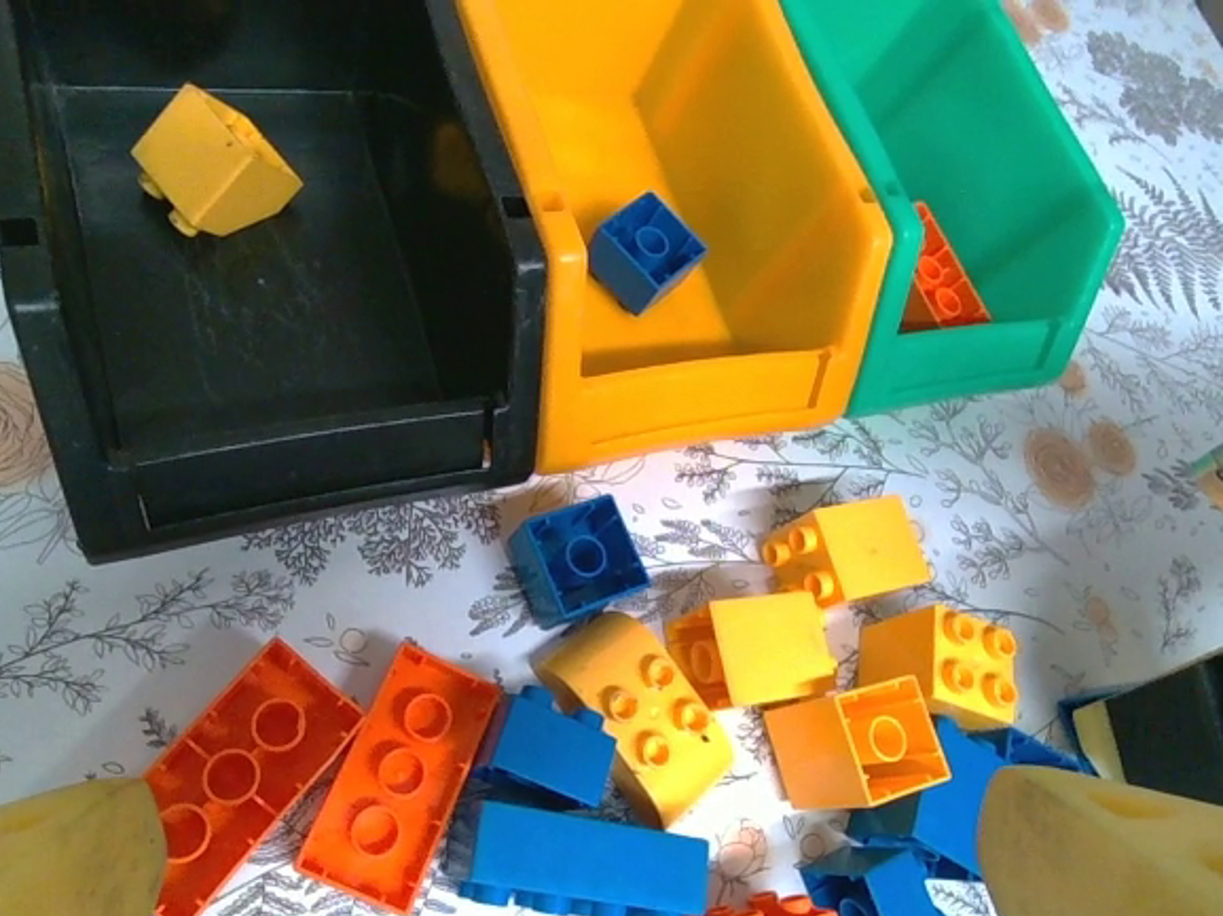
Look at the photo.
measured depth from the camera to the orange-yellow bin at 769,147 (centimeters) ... 29
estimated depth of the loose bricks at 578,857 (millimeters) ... 208
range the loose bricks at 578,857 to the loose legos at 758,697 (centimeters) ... 7
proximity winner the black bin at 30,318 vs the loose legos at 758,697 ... black bin
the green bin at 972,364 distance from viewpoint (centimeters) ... 31
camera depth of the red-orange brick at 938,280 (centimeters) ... 35
